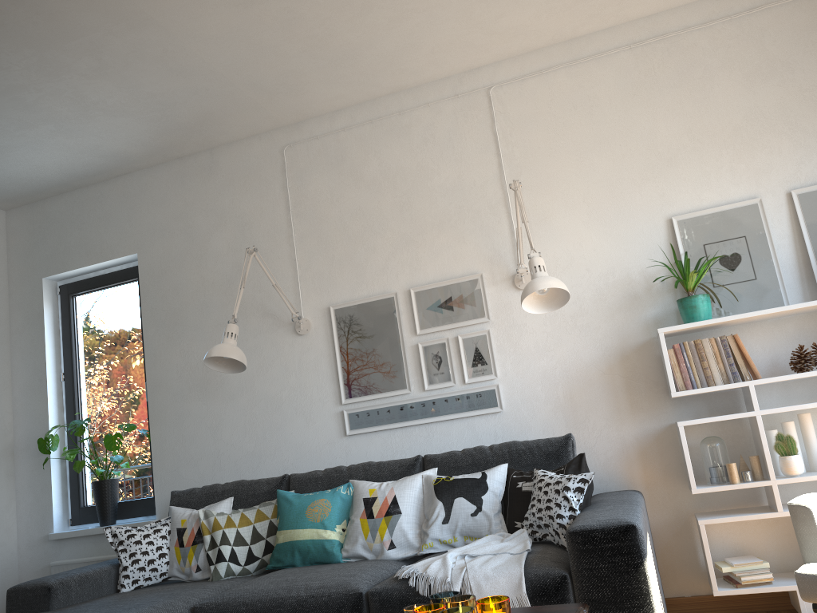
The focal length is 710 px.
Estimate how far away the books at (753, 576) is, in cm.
290.6
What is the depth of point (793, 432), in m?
2.933
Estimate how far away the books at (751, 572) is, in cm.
291.2
